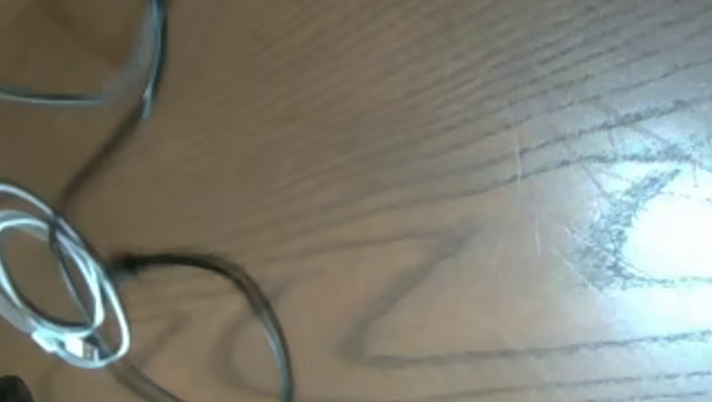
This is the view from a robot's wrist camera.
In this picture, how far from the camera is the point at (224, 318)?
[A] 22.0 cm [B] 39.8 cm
[B] 39.8 cm
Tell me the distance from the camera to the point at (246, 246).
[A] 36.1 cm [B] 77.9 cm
[A] 36.1 cm
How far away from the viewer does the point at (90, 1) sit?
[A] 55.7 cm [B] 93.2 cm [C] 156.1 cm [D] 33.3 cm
[D] 33.3 cm
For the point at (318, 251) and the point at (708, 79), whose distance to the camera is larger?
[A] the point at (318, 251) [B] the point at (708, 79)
[A] the point at (318, 251)
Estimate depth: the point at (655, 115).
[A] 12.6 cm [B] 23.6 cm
[B] 23.6 cm
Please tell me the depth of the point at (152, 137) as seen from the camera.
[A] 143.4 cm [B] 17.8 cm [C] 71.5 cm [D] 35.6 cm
[D] 35.6 cm
